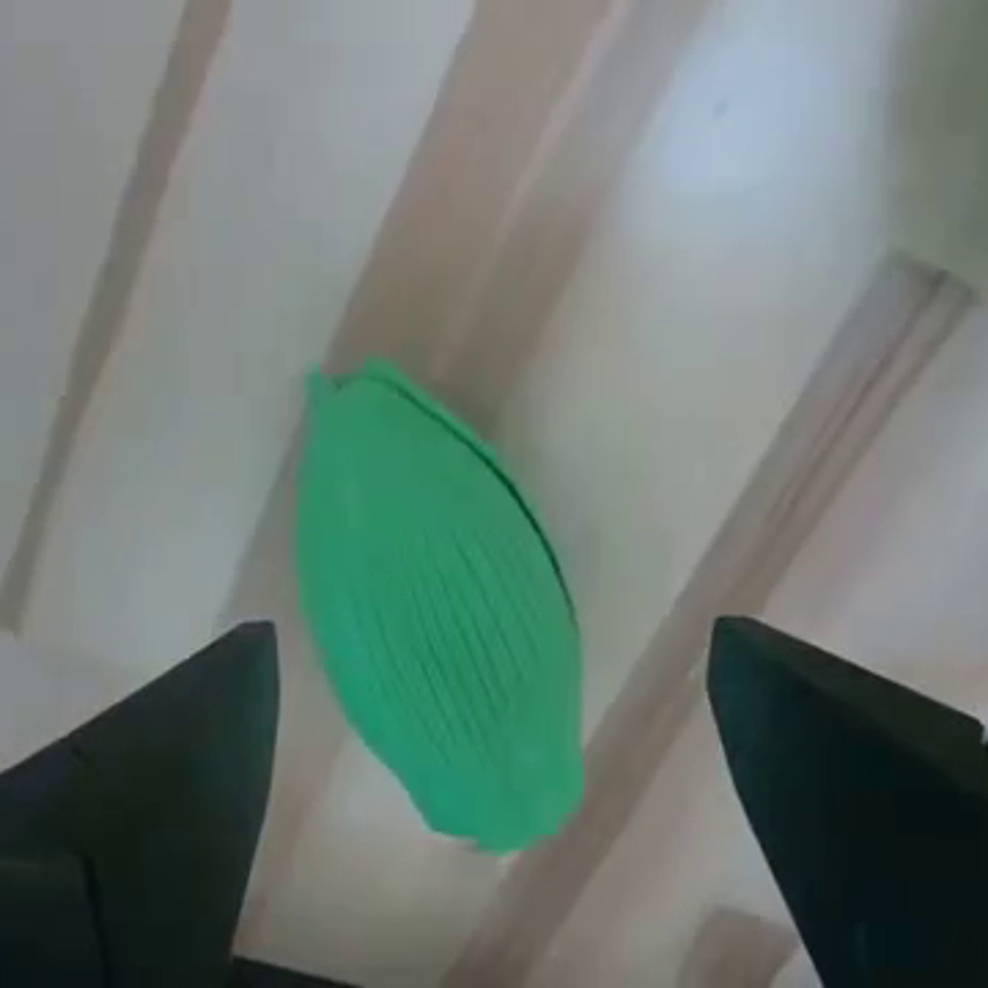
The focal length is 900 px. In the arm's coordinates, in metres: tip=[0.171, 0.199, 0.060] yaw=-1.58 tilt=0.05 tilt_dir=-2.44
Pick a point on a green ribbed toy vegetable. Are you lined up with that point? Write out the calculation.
Green ribbed toy vegetable: at (429, 574)
Going straight down, the gripper lands at: (466, 504)
Error right in the picture ≈ -0.006 m
Error up in the picture ≈ -0.010 m
Picture right, in the arm's axes = (cos(yaw), sin(yaw)) = (cos(-1.58), sin(-1.58)) = (-0.009, -1.000)
Picture up, in the arm's axes = (-sin(yaw), cos(yaw)) = (1.000, -0.009)
Move = error right × picture right + error up × picture up = -0.006 × (-0.009, -1.000) + (-0.010) × (1.000, -0.009) = (-0.010, 0.006) m
Goal = tip + move = (0.171, 0.199) + (-0.010, 0.006) = (0.161, 0.205) m
Length of the move = √((-0.010)² + 0.006²) = 0.012 m
Lined up (within 0.02 m)? 0.012 < 0.02, so yes
